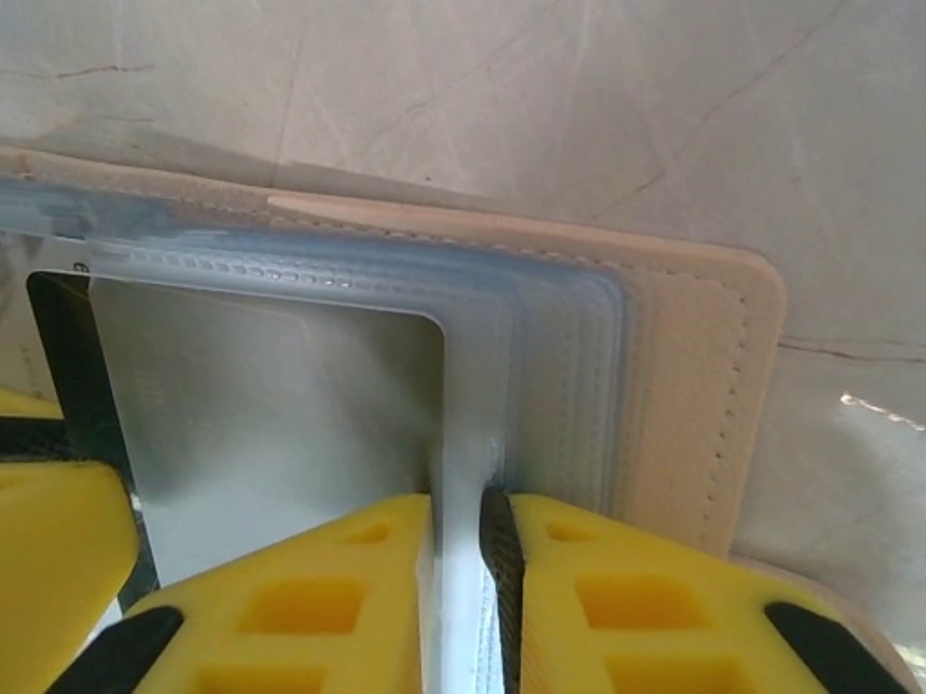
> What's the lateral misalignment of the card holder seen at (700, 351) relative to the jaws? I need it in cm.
2.5 cm to the right, approximately.
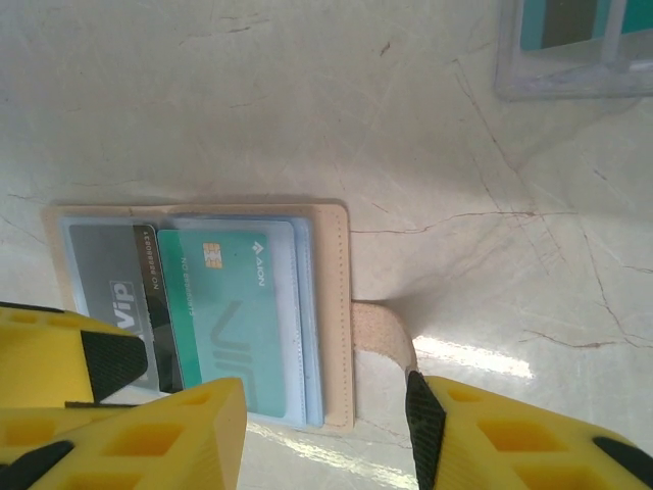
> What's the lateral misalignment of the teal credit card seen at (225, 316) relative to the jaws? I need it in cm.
4.4 cm to the left, approximately.
